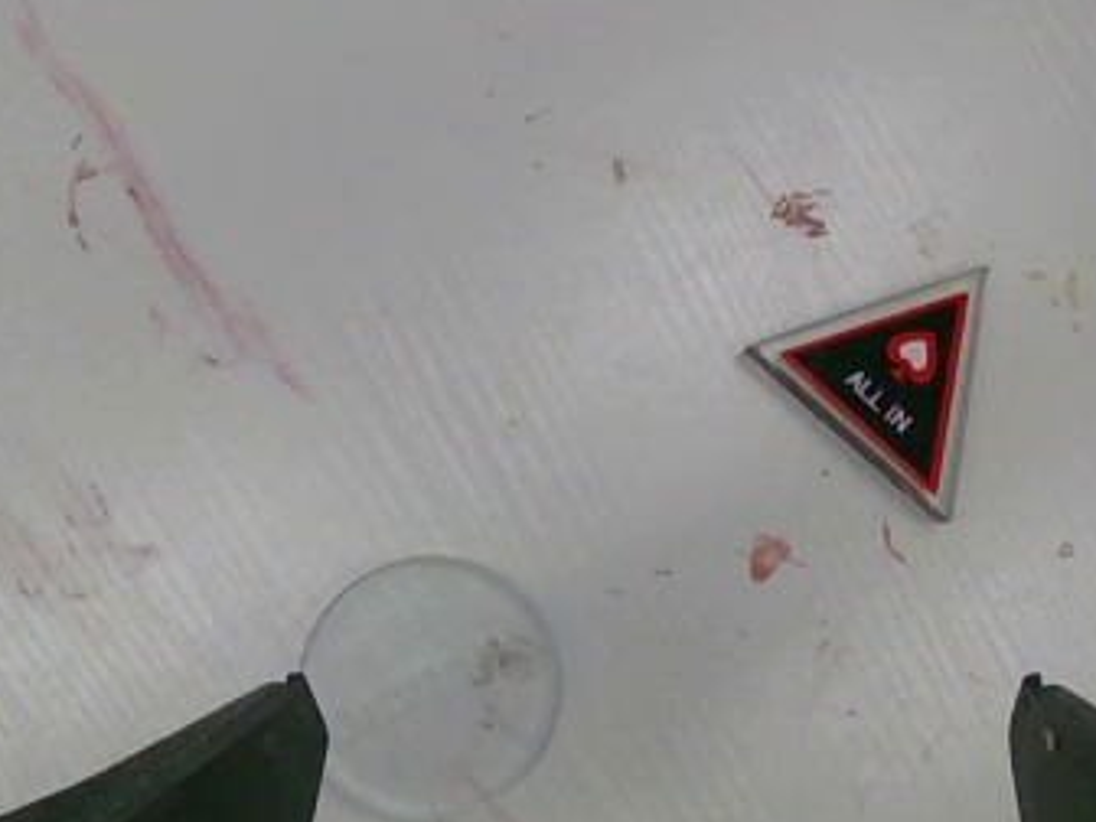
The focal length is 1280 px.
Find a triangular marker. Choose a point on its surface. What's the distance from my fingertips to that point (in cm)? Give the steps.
Where the fingertips would meet: at (661, 718), depth ≈ 14.9 cm
Triangular marker: at (879, 370), depth ≈ 33.6 cm
Forward = object depth - fingertip depth = 33.6 - 14.9 = 18.7 cm
Right of the fingertips ≈ 4.9 cm
Down from the fingertips ≈ -6.8 cm
Straight-line distance = √(forward² + right² + down²) = √(18.7² + 4.9² + (-6.8)²) = 20.5 cm
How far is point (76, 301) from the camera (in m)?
0.298
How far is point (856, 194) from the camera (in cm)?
34.2
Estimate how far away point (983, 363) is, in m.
0.349
